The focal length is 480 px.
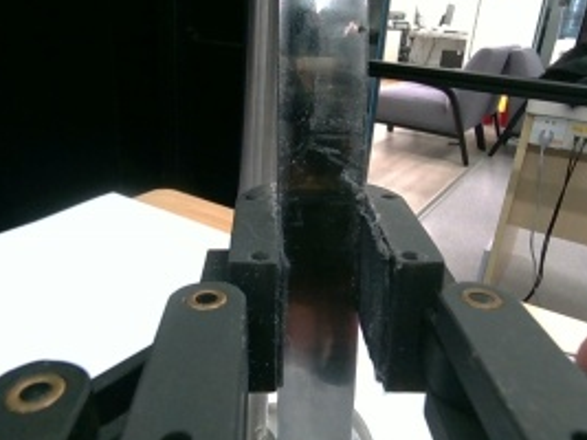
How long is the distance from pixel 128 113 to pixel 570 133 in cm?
129.7

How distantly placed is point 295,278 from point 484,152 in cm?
397.8

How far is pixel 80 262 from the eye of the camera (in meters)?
0.457

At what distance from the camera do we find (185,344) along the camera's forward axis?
63 mm

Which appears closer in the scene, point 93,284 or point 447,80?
point 93,284

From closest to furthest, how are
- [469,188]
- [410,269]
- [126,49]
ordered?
[410,269], [126,49], [469,188]

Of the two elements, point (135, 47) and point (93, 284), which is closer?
point (93, 284)

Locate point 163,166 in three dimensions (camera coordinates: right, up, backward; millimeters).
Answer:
(-438, 182, -1589)

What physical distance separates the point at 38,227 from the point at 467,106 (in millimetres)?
3525

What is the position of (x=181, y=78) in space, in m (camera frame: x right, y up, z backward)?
(-0.357, 0.451, -1.488)

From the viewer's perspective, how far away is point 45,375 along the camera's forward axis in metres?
0.060

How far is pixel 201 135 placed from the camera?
1.576 metres

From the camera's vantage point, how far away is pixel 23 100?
113.8cm

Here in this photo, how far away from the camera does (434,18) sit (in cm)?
423.4

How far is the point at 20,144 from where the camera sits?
115.9cm

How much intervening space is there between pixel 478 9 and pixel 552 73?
3165mm

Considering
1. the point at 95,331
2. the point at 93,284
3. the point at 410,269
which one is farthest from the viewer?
the point at 93,284

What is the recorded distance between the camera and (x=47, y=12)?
1.160 m

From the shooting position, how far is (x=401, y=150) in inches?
144.59

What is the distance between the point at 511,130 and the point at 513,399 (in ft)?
13.147

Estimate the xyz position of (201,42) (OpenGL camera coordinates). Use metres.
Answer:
(-0.290, 0.554, -1.462)

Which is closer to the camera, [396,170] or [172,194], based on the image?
[172,194]

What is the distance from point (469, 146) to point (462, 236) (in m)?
1.796
